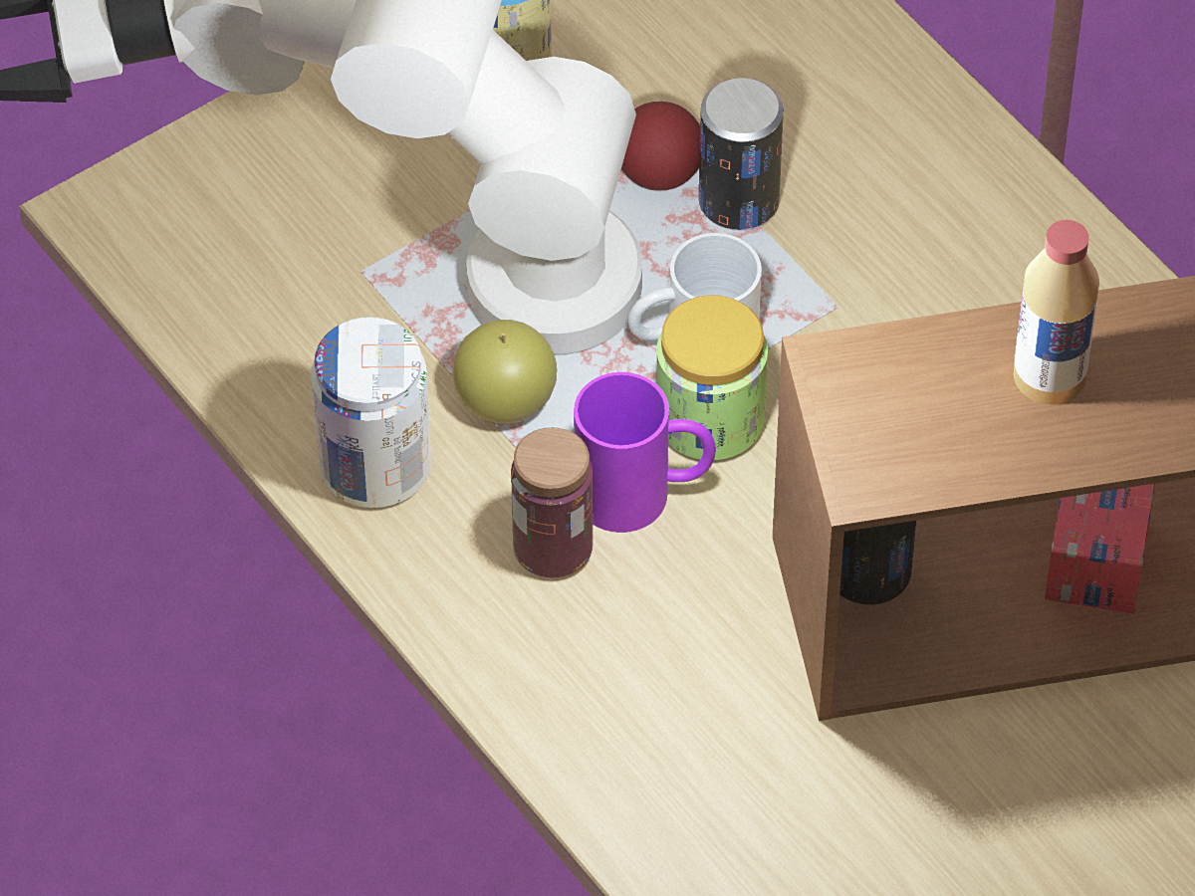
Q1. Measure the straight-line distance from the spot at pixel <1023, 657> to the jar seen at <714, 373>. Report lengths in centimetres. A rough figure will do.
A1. about 32 cm

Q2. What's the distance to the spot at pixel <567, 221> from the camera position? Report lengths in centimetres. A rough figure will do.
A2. about 358 cm

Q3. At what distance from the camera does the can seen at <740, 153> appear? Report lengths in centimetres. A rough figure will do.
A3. about 370 cm

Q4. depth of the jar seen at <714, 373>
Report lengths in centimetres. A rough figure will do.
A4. about 356 cm

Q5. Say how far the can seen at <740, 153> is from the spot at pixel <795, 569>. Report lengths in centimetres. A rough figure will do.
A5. about 38 cm

